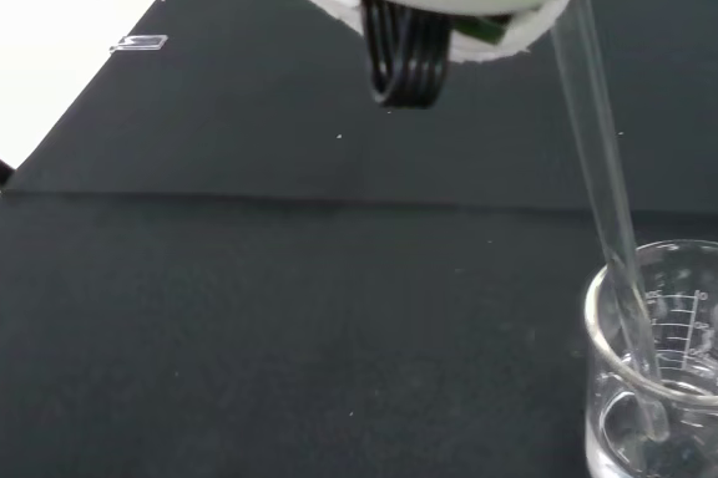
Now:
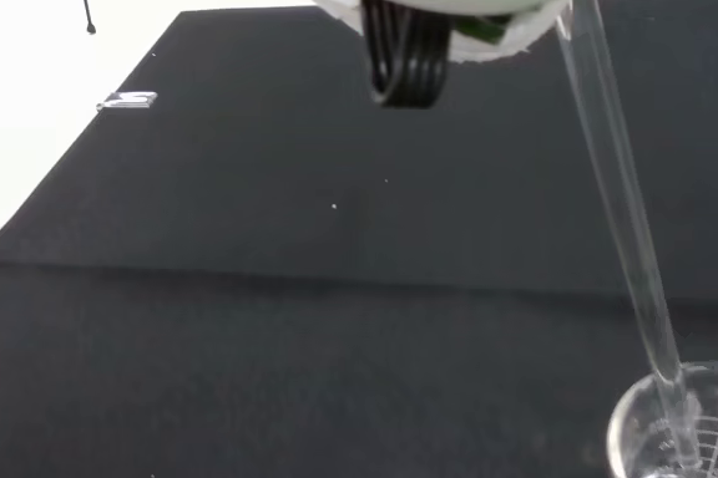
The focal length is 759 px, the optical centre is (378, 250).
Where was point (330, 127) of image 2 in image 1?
[335, 65]
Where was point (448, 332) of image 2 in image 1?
[447, 248]
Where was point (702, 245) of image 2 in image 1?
[690, 165]
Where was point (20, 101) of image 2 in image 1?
[29, 67]
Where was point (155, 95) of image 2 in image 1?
[165, 37]
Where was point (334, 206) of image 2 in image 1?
[339, 137]
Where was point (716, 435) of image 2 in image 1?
[689, 313]
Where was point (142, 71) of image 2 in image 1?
[152, 15]
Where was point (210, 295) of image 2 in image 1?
[222, 219]
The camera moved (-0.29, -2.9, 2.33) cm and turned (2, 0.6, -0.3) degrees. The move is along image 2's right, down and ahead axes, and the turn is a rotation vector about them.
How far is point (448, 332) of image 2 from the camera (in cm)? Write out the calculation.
Match in image 1: (447, 248)
Lens distortion: small
Without the rotation = (447, 248) rotated by (-2, -0.6, 0.3) degrees = (439, 275)
Shift in y = 275 - 332 = -57 px
Pixels from centre = 275 - 250 = 25 px
Depth = (focal length · move down - pixels from centre · move ahead) / shift = (759 · (-2.9) - 25 · 2.33) / (-57) = (-2201.1 - 58.25) / (-57) = -2259.35 / (-57) = 39.6 cm
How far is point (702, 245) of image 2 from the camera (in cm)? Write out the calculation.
Match in image 1: (690, 165)
Lens distortion: small
Without the rotation = (690, 165) rotated by (-2, -0.6, 0.3) degrees = (680, 194)
Shift in y = 194 - 245 = -51 px
Pixels from centre = 194 - 250 = -56 px
Depth = (focal length · move down - pixels from centre · move ahead) / shift = (759 · (-2.9) - (-56) · 2.33) / (-51) = (-2201.1 - (-130.48)) / (-51) = -2070.62 / (-51) = 40.6 cm
